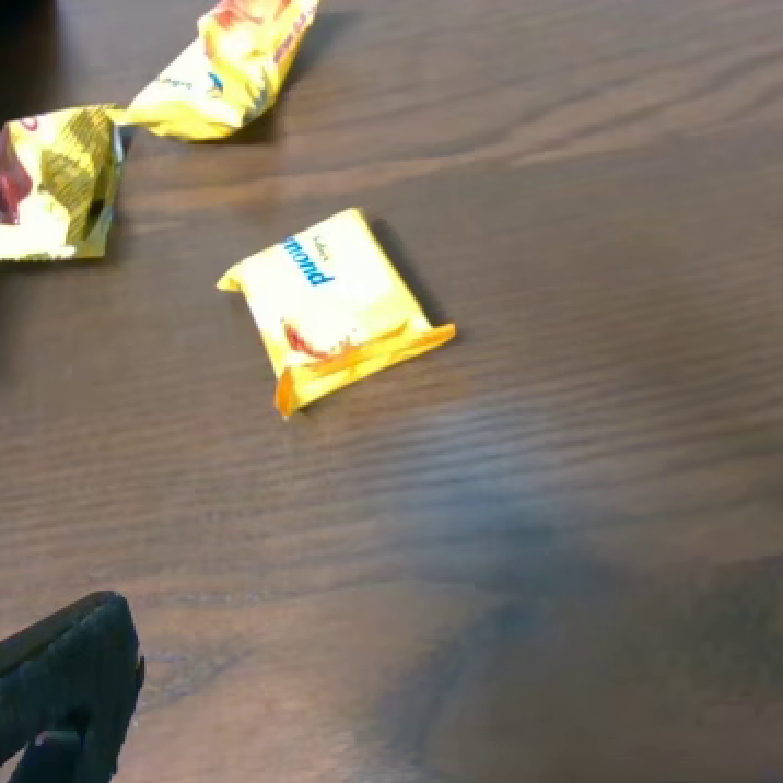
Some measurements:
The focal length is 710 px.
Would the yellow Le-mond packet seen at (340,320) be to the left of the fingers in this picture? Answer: yes
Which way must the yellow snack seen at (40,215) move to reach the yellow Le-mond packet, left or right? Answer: right
